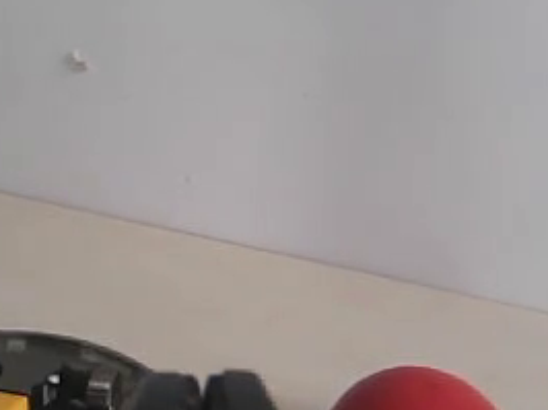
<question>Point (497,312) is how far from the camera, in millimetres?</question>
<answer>~684 mm</answer>
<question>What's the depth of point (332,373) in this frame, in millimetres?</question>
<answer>~618 mm</answer>
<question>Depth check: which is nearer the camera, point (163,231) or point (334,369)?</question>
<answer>point (334,369)</answer>
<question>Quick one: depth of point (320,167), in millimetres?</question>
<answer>~695 mm</answer>
